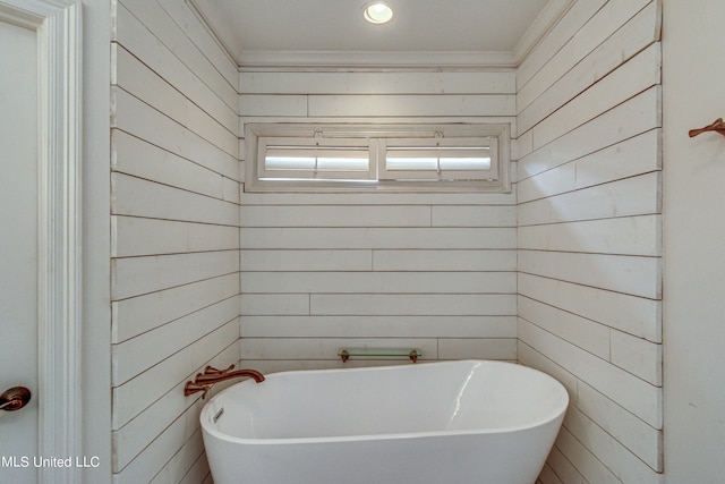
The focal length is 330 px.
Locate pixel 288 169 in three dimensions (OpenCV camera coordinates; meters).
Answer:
(-0.44, -0.43, 2.00)

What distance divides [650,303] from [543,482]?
1224mm

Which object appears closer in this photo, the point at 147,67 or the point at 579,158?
the point at 147,67

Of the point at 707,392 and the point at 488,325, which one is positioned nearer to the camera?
the point at 707,392

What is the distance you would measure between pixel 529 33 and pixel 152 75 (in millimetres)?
1760

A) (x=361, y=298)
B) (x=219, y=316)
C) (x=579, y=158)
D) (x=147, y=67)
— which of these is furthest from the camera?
(x=361, y=298)

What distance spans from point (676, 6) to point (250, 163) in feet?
6.15

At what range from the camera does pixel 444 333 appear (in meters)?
1.96

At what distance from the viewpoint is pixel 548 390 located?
1.48m

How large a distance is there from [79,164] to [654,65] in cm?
171

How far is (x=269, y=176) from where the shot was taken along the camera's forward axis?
6.55ft

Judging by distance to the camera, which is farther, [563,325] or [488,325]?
[488,325]

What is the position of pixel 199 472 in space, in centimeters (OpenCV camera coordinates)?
(-73, 103, 150)

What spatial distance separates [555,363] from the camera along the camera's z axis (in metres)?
1.57

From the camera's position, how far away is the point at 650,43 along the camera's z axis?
3.39 ft

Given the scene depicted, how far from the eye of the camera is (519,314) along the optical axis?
1941 millimetres

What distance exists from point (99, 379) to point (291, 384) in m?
0.90

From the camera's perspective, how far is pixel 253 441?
1.15 metres

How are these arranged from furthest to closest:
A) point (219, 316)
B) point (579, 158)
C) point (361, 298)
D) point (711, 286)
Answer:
point (361, 298), point (219, 316), point (579, 158), point (711, 286)

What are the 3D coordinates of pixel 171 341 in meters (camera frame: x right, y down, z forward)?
(-0.71, 0.37, 1.24)

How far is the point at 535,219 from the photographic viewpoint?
5.79 ft

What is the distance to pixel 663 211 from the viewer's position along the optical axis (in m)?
1.00

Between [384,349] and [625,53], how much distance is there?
1687mm
